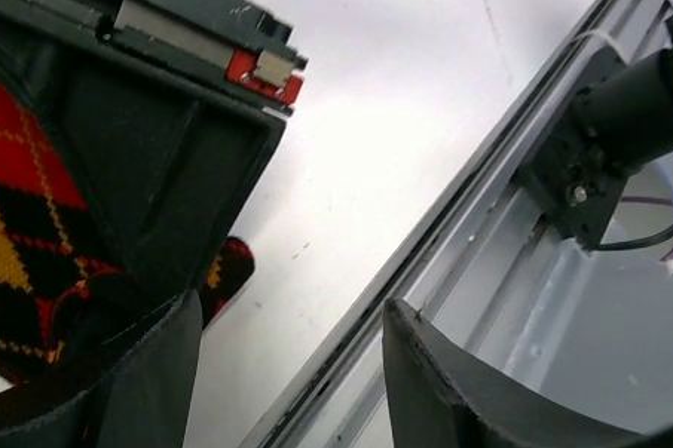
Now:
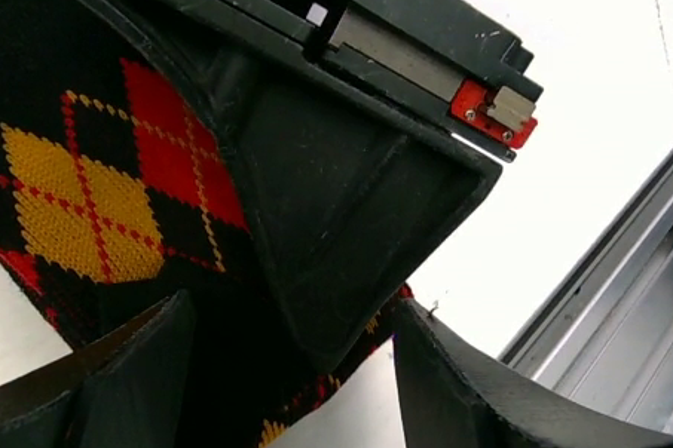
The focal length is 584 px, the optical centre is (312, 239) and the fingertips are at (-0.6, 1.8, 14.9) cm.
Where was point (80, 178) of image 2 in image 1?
out of view
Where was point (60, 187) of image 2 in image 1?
out of view
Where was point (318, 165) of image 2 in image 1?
[137, 138]
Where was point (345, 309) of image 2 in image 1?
[184, 265]
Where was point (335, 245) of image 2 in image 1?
[163, 208]
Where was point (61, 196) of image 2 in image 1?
out of view
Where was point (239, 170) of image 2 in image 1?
[63, 145]
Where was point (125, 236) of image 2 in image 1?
out of view
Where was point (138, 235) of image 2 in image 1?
out of view
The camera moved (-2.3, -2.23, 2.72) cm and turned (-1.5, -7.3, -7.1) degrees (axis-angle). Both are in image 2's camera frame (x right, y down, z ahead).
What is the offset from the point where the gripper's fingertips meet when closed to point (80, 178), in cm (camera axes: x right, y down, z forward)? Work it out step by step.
Match in image 1: out of view, so can't triangulate
Depth by eye ≈ 16.0 cm
Right of the camera = (x - centre x) · depth / focal length = (80 - 312) · 16.0 / 584 = -6.4 cm
Down from the camera = (y - centre y) · depth / focal length = (178 - 239) · 16.0 / 584 = -1.7 cm
From the fingertips = (right, down, depth) - fingertips = (-6.4, -1.7, 16.0) - (-0.6, 1.8, 14.9) = (-5.8, -3.5, 1.1) cm
Is that point where the fingertips would close? no
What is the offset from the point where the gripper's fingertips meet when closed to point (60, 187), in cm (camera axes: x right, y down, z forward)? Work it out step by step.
Match in image 1: out of view, so can't triangulate
Depth by eye ≈ 15.8 cm
Right of the camera = (x - centre x) · depth / focal length = (60 - 312) · 15.8 / 584 = -6.8 cm
Down from the camera = (y - centre y) · depth / focal length = (187 - 239) · 15.8 / 584 = -1.4 cm
From the fingertips = (right, down, depth) - fingertips = (-6.8, -1.4, 15.8) - (-0.6, 1.8, 14.9) = (-6.2, -3.2, 0.9) cm
Is that point where the fingertips would close? no
